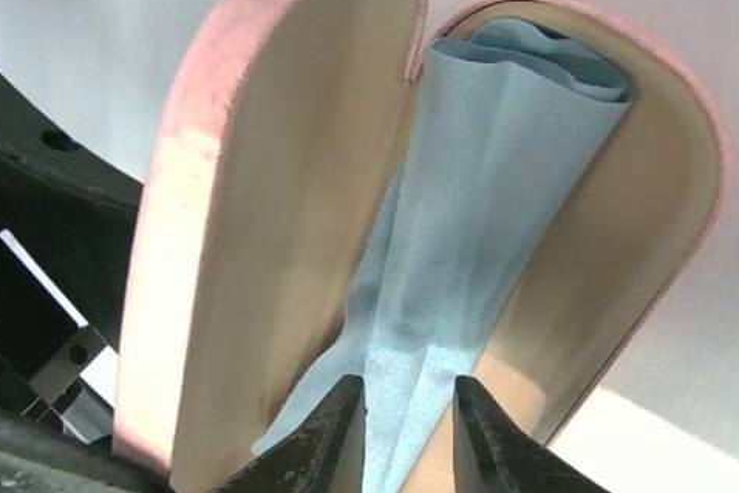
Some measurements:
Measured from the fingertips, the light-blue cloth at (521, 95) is 67 millimeters away.
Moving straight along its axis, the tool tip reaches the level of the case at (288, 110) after 13 millimeters.
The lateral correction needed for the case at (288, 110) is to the left.
